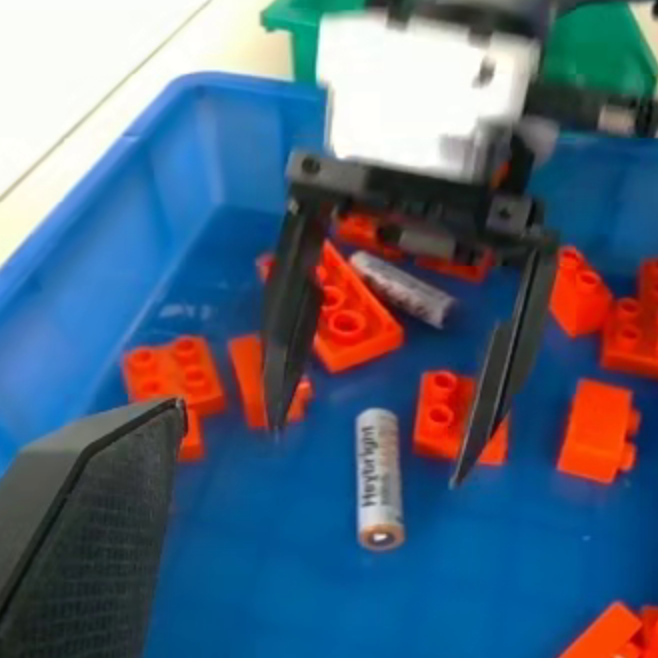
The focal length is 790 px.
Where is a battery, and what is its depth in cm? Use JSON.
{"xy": [381, 533], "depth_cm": 23.6}
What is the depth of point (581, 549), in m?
0.242
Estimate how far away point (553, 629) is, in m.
0.225
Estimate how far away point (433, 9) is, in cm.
20.8
